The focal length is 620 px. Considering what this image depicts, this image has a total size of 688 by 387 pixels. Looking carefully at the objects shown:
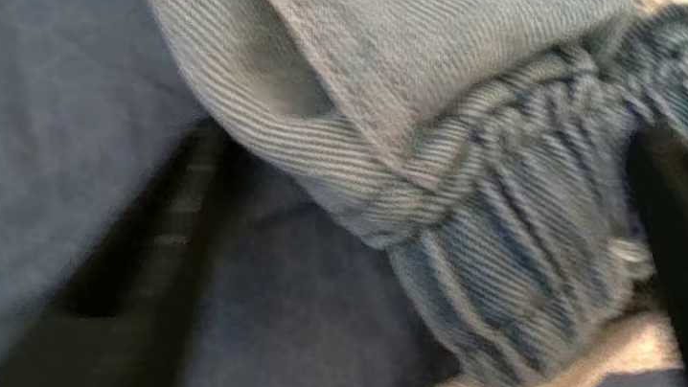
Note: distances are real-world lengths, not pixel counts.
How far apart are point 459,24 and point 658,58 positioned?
0.038 meters

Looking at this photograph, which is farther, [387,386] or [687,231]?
[387,386]

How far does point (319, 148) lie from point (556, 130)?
4.2 centimetres

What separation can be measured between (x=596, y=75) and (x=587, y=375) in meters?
0.054

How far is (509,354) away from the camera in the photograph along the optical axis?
10.9 centimetres

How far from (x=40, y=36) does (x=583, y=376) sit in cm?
11.3

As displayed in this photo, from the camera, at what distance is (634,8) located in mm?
106

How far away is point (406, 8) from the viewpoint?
10.4cm

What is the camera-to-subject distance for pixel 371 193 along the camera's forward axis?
0.341 ft

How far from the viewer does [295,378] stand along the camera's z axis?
4.85 inches

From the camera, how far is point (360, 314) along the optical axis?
0.124 meters

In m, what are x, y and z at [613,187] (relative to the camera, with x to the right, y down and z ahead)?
(0.048, -0.001, 0.108)

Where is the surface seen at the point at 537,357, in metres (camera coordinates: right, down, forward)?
(0.033, 0.028, 0.108)

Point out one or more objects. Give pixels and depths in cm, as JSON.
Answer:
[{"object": "gathered waistband", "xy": [501, 230], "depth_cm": 10.6}]

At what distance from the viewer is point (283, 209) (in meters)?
0.123

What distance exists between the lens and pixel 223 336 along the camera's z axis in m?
0.121
